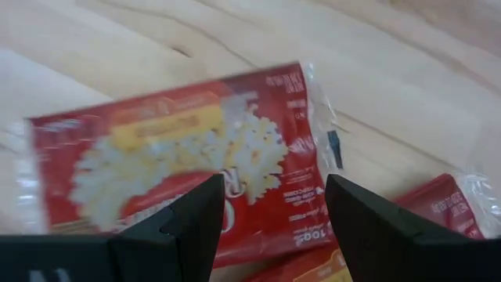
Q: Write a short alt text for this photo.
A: Red and yellow packets in clear wrapping lie on a pale wooden surface, with dark gripper fingers in front.
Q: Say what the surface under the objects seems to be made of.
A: It seems to be made of light-coloured wood.
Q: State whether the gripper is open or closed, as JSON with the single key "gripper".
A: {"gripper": "open"}
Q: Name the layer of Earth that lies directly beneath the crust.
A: The mantle
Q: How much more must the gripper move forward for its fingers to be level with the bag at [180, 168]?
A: About 1.2 inches along the axis.
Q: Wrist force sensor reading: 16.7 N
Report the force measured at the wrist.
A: 16.7 N
